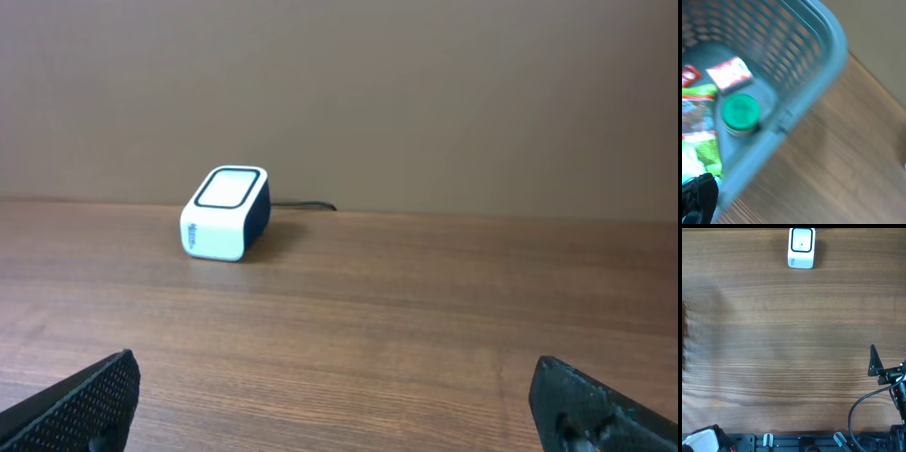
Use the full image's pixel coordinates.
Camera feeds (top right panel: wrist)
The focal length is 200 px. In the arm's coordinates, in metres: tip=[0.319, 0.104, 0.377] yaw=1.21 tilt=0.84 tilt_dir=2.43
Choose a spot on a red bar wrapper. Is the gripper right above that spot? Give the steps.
Red bar wrapper: at (682, 78)
Spot straight below the gripper: (755, 179)
Error right in the picture ≈ -0.169 m
Error up in the picture ≈ 0.192 m
Picture right, in the arm's axes = (cos(yaw), sin(yaw)) = (cos(1.21), sin(1.21)) = (0.353, 0.936)
Picture up, in the arm's axes = (-sin(yaw), cos(yaw)) = (-0.936, 0.353)
Move = error right × picture right + error up × picture up = -0.169 × (0.353, 0.936) + 0.192 × (-0.936, 0.353) = (-0.239, -0.090) m
Goal = tip + move = (0.319, 0.104) + (-0.239, -0.090) = (0.080, 0.014) m
Distance to move = √((-0.239)² + (-0.090)²) = 0.255 m
Lined up (within 0.02 m)? 0.255 ≥ 0.02, so no
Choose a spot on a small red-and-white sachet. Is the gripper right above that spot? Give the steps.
Small red-and-white sachet: at (730, 73)
Spot straight below the gripper: (755, 179)
Error right in the picture ≈ -0.080 m
Error up in the picture ≈ 0.217 m
Picture right, in the arm's axes = (cos(yaw), sin(yaw)) = (cos(1.21), sin(1.21)) = (0.353, 0.936)
Picture up, in the arm's axes = (-sin(yaw), cos(yaw)) = (-0.936, 0.353)
Move = error right × picture right + error up × picture up = -0.080 × (0.353, 0.936) + 0.217 × (-0.936, 0.353) = (-0.231, 0.002) m
Goal = tip + move = (0.319, 0.104) + (-0.231, 0.002) = (0.088, 0.106) m
Distance to move = √((-0.231)² + 0.002²) = 0.231 m
Lined up (within 0.02 m)? 0.231 ≥ 0.02, so no
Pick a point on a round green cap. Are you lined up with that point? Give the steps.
Round green cap: at (740, 113)
Spot straight below the gripper: (755, 179)
Error right in the picture ≈ -0.046 m
Error up in the picture ≈ 0.112 m
Picture right, in the arm's axes = (cos(yaw), sin(yaw)) = (cos(1.21), sin(1.21)) = (0.353, 0.936)
Picture up, in the arm's axes = (-sin(yaw), cos(yaw)) = (-0.936, 0.353)
Move = error right × picture right + error up × picture up = -0.046 × (0.353, 0.936) + 0.112 × (-0.936, 0.353) = (-0.121, -0.004) m
Goal = tip + move = (0.319, 0.104) + (-0.121, -0.004) = (0.198, 0.100) m
Distance to move = √((-0.121)² + (-0.004)²) = 0.121 m
Lined up (within 0.02 m)? 0.121 ≥ 0.02, so no
